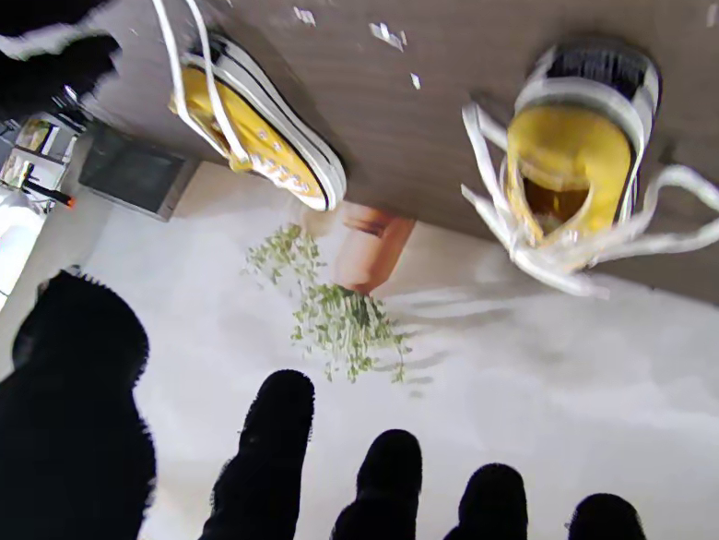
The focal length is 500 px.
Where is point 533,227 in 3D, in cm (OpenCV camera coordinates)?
(9.7, -2.3, 29.1)

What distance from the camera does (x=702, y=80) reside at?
0.24 meters

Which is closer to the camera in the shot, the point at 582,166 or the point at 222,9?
the point at 582,166

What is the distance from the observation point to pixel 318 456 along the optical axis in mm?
557

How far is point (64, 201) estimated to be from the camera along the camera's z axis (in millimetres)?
916

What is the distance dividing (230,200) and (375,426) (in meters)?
0.40

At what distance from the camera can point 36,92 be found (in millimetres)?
253

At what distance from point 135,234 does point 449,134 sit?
59.4 cm

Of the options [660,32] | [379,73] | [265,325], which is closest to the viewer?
[660,32]

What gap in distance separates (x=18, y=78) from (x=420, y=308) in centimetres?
41.9

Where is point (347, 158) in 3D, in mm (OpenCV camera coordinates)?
(-13, -115, 539)

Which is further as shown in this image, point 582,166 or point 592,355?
point 592,355

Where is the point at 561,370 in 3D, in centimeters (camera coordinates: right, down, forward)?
(19.2, 9.7, 48.0)

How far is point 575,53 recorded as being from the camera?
25.1cm

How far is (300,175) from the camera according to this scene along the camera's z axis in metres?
0.53

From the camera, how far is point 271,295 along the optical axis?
2.167 ft

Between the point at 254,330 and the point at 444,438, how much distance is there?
28.3cm

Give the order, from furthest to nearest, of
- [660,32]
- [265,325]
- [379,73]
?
1. [265,325]
2. [379,73]
3. [660,32]

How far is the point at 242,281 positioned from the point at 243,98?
30.8 cm

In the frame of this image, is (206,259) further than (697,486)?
Yes

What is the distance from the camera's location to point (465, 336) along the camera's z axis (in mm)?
534

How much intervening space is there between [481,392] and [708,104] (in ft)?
1.07

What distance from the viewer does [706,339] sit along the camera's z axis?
44.0cm
